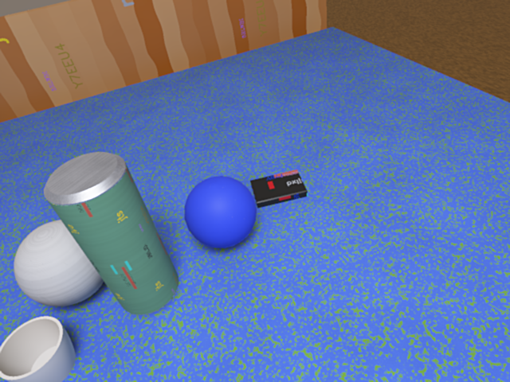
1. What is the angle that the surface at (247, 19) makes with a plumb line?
0°
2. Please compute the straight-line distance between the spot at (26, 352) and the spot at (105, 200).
0.153 meters
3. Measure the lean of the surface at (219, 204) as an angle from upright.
53°
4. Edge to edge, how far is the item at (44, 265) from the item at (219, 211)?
0.071 meters
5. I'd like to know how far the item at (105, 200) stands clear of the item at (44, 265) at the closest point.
0.005 meters
